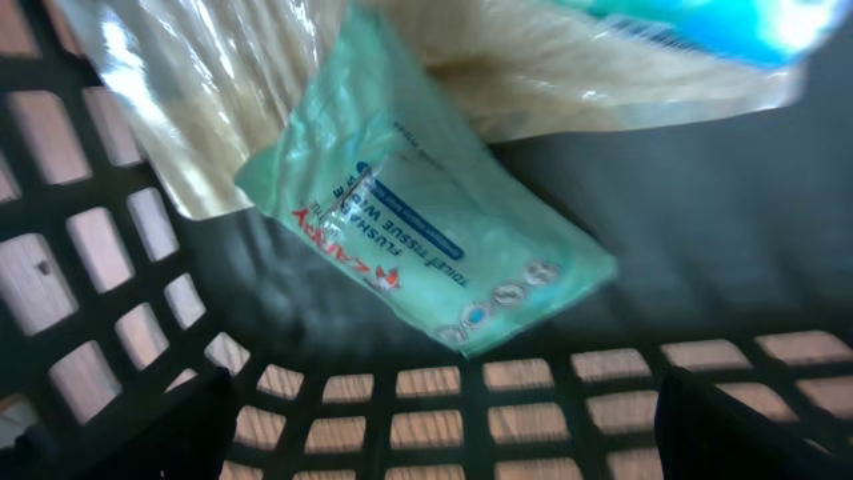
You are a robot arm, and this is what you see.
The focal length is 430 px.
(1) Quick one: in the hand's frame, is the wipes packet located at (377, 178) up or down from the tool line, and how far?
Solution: up 31 millimetres
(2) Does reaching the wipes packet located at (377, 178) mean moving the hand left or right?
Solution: left
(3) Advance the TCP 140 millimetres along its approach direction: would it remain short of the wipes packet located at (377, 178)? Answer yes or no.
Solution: no
